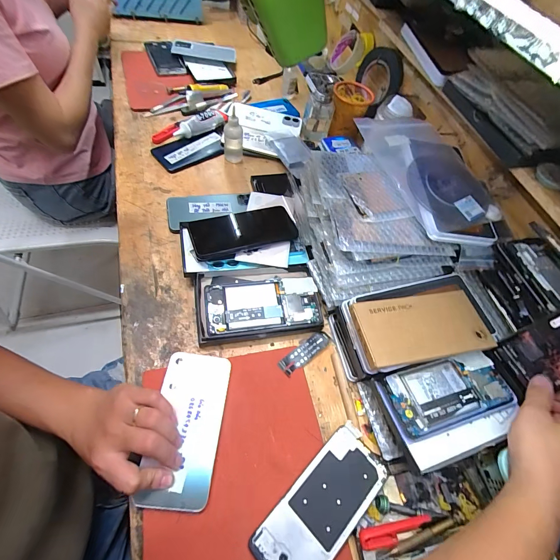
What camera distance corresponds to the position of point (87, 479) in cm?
39.0

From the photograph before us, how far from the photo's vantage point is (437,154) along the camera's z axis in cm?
45.7

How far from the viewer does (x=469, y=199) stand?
0.423m

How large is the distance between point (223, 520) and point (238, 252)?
32.4 centimetres

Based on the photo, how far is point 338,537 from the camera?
310 mm

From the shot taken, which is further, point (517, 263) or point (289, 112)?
point (289, 112)

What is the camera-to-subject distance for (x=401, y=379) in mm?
363

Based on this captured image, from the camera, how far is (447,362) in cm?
38.1

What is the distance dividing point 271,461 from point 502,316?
362mm

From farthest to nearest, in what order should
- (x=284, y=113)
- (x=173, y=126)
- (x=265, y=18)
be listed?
(x=284, y=113) → (x=173, y=126) → (x=265, y=18)

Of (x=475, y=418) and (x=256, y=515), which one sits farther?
(x=475, y=418)

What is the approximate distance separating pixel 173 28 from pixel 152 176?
0.586 m

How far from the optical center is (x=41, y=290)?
1.016 metres

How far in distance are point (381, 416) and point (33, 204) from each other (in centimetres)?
84.0

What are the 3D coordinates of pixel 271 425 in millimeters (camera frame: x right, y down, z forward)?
(-10, 178, 368)

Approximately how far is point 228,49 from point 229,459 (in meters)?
0.913

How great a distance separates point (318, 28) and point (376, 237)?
0.777 feet

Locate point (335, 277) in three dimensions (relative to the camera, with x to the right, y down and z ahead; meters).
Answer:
(0.075, -0.004, 0.402)

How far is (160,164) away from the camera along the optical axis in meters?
0.560

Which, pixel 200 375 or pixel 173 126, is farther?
pixel 173 126

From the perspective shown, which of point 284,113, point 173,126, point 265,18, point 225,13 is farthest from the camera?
point 225,13

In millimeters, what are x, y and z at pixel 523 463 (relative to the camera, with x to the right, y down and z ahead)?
(237, 179, 292)

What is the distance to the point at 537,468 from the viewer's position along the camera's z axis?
28.4 cm
